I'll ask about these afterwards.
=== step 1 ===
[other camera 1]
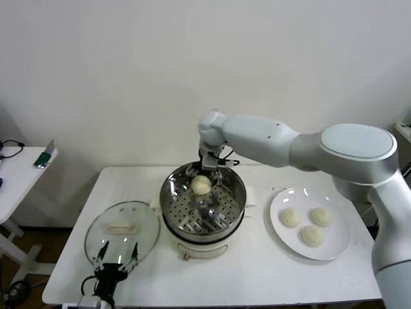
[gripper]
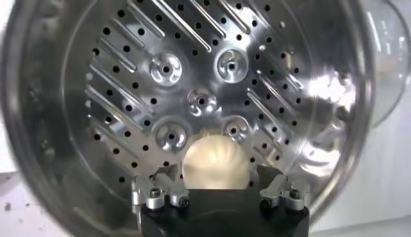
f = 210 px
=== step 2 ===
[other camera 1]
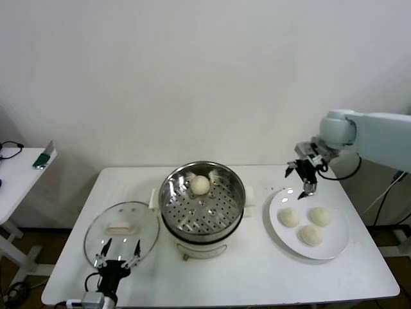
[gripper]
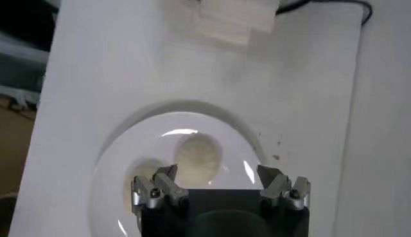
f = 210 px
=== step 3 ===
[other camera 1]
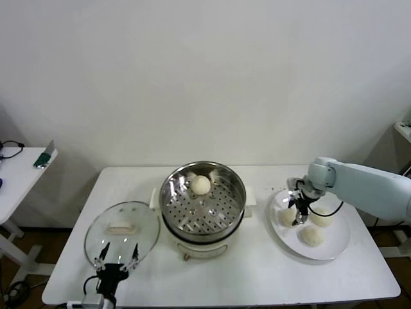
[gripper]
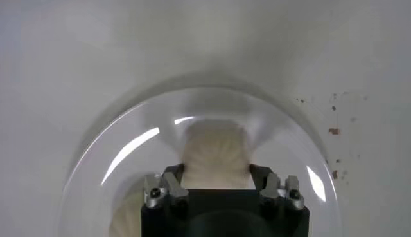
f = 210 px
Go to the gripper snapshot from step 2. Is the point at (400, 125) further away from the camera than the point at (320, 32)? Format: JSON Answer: {"value": false}
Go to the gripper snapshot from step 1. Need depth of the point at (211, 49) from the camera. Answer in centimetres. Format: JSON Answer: {"value_cm": 23.8}
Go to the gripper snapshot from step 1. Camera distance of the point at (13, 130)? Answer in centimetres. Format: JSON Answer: {"value_cm": 15.5}
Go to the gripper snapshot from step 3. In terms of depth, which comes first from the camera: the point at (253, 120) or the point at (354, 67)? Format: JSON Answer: {"value": "point at (253, 120)"}
